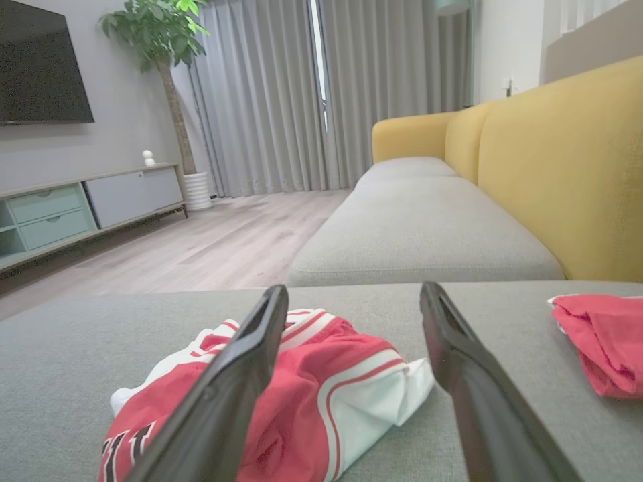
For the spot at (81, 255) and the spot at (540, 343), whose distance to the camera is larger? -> spot at (81, 255)
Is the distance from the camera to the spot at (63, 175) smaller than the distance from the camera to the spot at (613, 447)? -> No
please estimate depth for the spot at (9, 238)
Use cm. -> 177
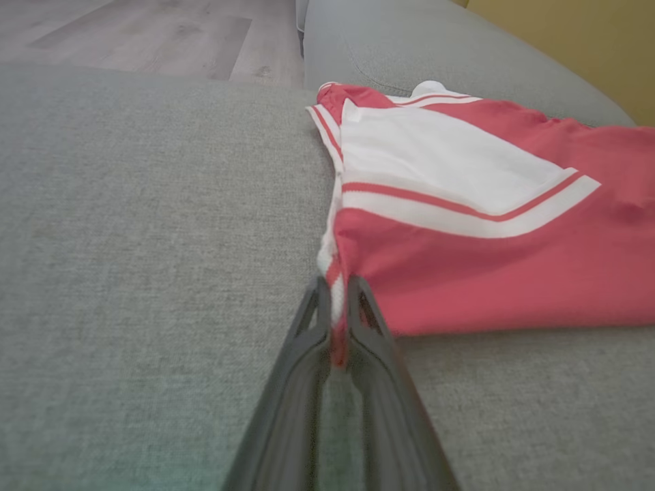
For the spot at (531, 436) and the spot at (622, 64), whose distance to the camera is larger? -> spot at (622, 64)
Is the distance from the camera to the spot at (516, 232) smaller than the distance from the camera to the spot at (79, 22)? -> Yes
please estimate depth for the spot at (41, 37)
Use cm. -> 122
